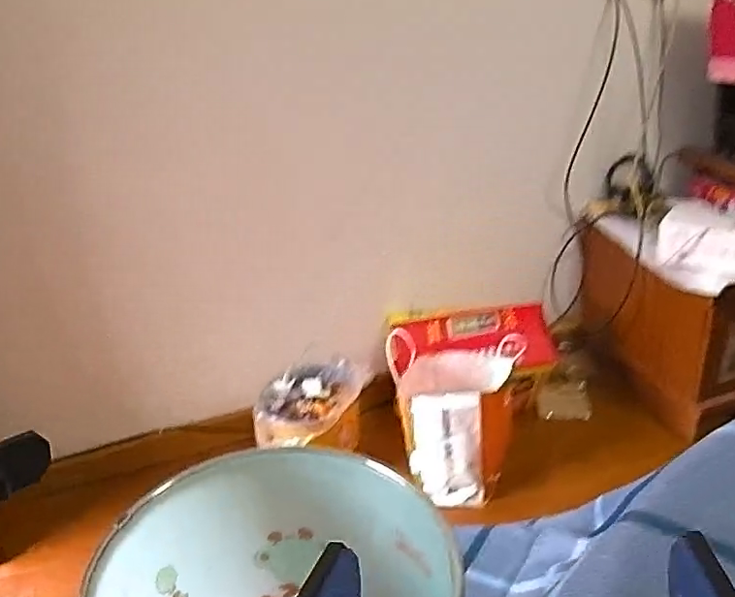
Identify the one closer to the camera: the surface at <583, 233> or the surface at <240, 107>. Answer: I'd say the surface at <240, 107>.
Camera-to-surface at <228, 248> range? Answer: Close to 131 cm.
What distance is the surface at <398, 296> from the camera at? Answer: The depth is 143 cm.
